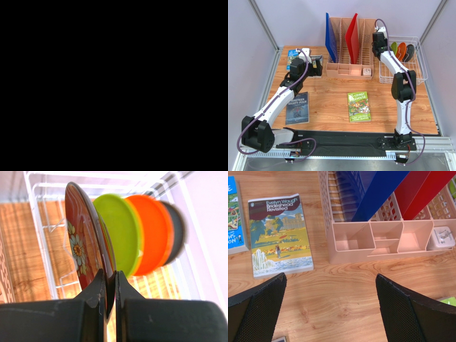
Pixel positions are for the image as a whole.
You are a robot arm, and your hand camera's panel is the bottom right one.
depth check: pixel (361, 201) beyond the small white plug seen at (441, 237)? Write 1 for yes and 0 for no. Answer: 0
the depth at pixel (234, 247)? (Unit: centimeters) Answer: It's roughly 31.0cm from the lens.
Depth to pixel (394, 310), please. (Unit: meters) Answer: The camera is 0.106m from pixel (394, 310).
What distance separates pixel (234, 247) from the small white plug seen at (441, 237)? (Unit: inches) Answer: Estimated: 19.0in.
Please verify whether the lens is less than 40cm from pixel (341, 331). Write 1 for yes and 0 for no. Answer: 1
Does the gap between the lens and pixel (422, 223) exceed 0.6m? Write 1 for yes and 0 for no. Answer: 0
